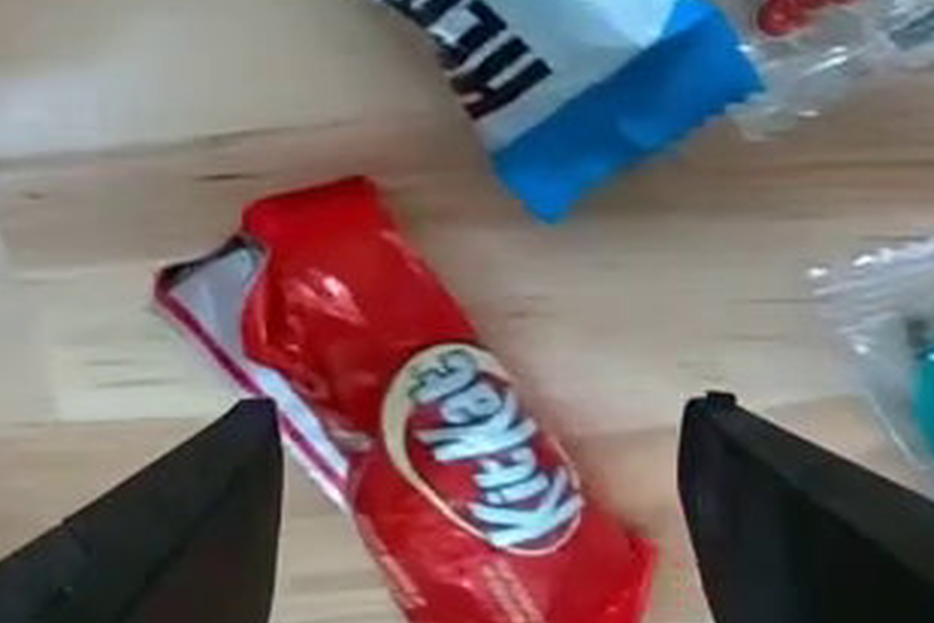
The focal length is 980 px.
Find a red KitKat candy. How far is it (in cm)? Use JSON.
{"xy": [433, 470], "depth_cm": 12.5}
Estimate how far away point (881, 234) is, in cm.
12.7
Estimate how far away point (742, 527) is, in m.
0.09
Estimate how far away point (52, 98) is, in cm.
13.3
